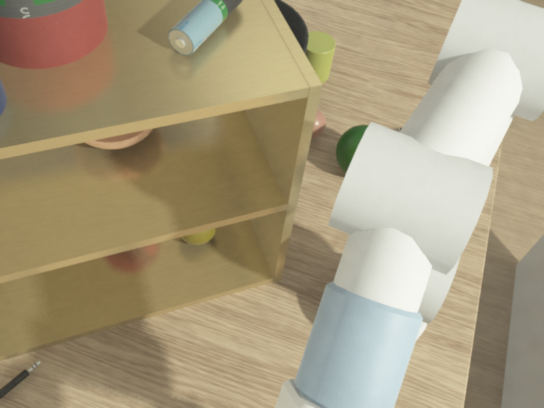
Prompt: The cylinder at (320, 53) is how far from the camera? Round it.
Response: 77 cm

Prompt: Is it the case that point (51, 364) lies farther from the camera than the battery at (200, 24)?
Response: Yes

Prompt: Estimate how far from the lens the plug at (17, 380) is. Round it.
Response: 54 cm

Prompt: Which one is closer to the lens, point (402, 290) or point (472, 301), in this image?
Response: Point (402, 290)

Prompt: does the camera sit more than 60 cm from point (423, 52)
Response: Yes

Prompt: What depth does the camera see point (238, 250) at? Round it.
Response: 63 cm

